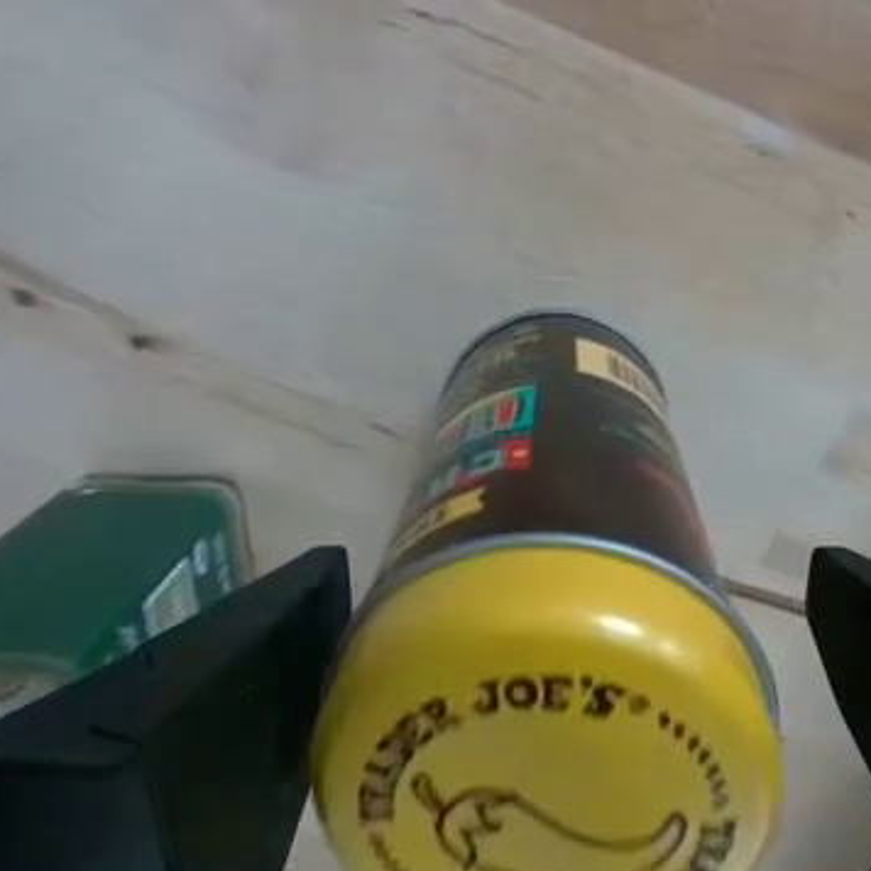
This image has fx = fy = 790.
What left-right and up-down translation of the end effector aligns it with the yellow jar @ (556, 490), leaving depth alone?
Left 0.5 centimetres, then up 1.9 centimetres.

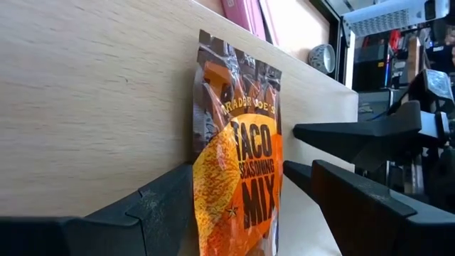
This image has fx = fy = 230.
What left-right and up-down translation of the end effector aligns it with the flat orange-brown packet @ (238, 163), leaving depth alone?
Left 0.5 centimetres, then up 0.0 centimetres.

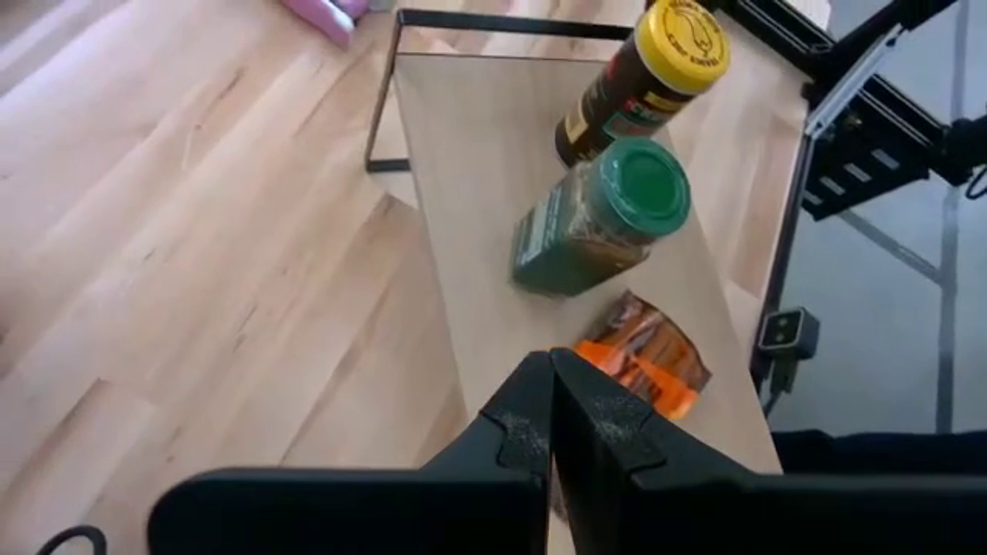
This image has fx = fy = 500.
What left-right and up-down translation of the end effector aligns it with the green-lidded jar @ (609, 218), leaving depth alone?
Right 4.0 centimetres, then up 0.6 centimetres.

